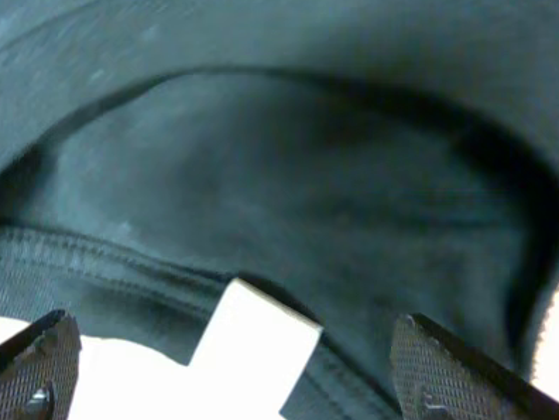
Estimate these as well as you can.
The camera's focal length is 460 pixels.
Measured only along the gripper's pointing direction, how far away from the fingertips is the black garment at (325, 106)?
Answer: 8.1 centimeters
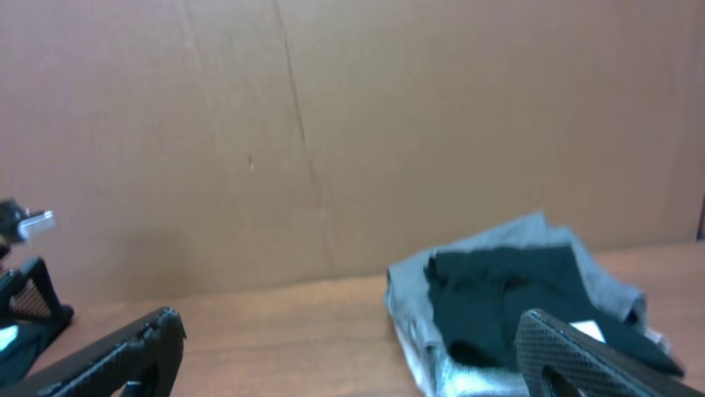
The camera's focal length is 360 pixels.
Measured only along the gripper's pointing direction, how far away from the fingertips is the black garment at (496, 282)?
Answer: 28.4 centimeters
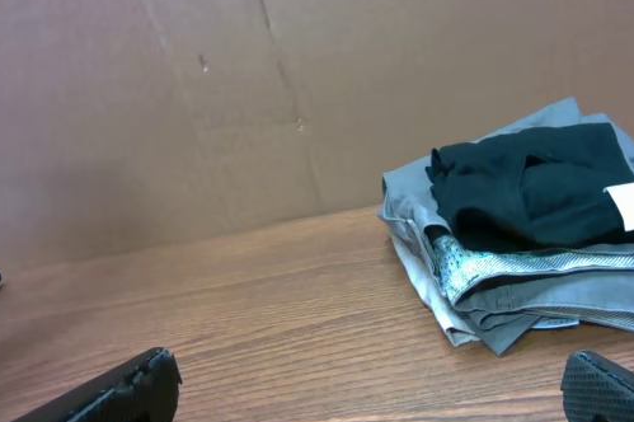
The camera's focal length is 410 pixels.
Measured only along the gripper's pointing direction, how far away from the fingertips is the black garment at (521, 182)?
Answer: 25.6 centimeters
